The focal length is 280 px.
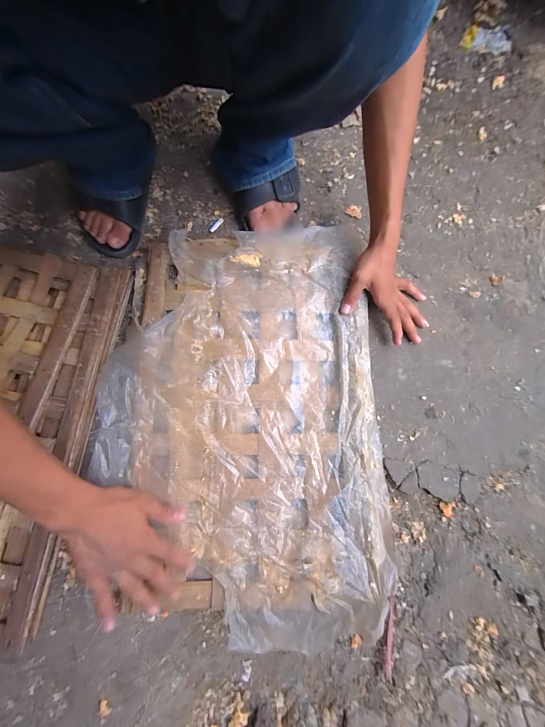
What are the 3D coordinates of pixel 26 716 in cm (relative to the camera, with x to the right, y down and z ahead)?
(-31.6, 45.4, 35.9)

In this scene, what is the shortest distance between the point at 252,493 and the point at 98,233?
50.8cm

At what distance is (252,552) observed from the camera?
1.240ft

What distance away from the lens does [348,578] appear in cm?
36.4

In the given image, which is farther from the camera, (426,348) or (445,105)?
(445,105)

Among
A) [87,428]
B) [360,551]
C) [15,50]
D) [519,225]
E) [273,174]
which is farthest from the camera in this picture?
[519,225]

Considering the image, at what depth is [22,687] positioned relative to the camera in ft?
1.201

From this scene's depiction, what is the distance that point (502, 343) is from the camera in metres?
0.481

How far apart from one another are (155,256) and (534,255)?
683 mm

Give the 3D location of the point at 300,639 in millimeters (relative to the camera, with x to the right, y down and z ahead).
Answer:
(36, 352, 356)

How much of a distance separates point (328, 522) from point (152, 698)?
31.9cm

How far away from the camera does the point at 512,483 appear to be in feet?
1.425

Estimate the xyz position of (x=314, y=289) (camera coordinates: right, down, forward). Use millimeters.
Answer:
(68, -122, 458)

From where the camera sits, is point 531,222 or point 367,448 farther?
point 531,222

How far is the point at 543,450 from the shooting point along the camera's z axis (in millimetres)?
445

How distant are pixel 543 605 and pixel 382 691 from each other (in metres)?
0.260

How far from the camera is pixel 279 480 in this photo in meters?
0.398

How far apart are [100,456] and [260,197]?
0.476 m

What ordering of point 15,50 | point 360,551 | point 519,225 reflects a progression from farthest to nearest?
point 519,225 > point 360,551 > point 15,50

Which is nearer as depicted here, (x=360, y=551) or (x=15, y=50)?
(x=15, y=50)

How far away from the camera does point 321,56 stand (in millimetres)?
177

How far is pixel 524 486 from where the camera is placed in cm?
43.2

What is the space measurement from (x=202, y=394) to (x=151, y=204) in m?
0.388
